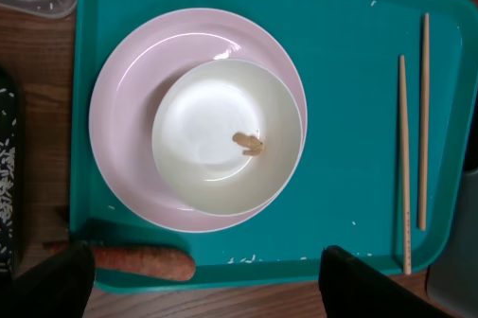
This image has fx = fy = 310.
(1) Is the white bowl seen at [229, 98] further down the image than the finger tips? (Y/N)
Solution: N
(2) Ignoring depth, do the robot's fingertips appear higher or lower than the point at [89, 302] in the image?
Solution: higher
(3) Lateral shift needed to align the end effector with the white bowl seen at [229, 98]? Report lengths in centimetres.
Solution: 1.9cm to the right
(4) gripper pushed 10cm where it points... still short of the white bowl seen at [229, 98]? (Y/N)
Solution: Y
